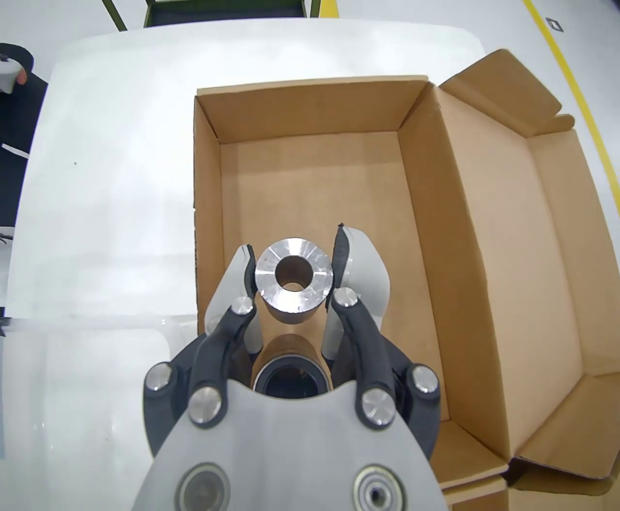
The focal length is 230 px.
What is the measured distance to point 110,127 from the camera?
25.7 cm

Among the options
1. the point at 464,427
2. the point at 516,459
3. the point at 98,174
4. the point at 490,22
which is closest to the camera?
the point at 516,459

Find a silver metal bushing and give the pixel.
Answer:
(293,281)

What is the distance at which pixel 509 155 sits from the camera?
0.760ft

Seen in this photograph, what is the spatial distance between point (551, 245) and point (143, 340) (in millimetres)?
444

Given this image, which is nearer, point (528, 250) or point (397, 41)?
point (528, 250)

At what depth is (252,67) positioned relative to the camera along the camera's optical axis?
27.6 centimetres

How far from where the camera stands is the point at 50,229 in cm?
23.3

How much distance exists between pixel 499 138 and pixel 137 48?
1.462ft

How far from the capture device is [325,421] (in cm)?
5.4

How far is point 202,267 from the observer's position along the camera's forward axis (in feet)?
0.570

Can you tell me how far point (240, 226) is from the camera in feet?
0.769

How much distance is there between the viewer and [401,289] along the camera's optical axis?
22.6 centimetres

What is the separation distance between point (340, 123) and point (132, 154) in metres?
0.231

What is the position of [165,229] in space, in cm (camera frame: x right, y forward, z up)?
(-14.3, 23.7, 1.5)

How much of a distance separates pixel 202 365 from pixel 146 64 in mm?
372

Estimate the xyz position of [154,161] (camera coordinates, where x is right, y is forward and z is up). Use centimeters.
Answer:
(-16.5, 25.0, 9.0)

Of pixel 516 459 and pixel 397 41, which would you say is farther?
pixel 397 41
